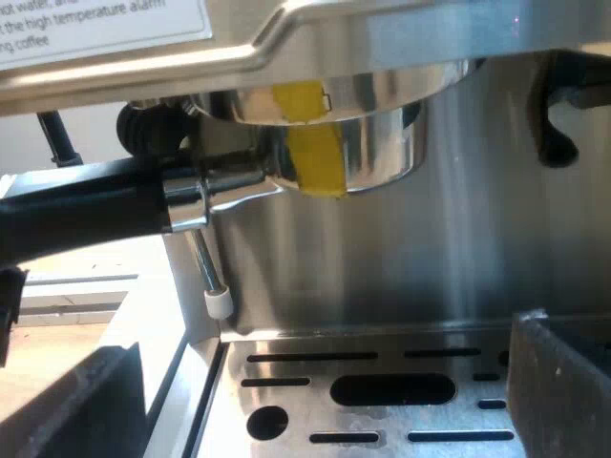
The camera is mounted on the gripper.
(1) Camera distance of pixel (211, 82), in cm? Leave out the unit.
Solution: 12.5
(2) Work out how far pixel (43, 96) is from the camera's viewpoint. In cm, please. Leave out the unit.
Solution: 12.9
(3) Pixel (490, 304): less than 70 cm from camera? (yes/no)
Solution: Yes.
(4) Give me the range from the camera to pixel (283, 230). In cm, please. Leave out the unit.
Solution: 27.6
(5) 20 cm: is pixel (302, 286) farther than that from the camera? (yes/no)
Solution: Yes.
